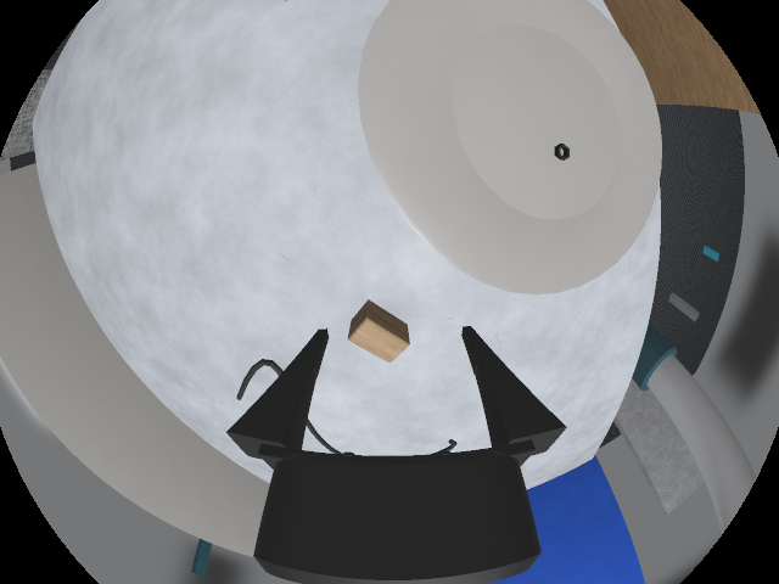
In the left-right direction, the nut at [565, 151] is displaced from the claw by 11 cm to the right.
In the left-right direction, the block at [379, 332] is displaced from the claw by 1 cm to the left.
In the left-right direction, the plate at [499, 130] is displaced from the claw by 6 cm to the right.
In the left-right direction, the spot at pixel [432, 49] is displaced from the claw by 2 cm to the right.
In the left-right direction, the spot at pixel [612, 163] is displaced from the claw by 16 cm to the right.
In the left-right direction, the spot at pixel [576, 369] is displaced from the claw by 20 cm to the right.
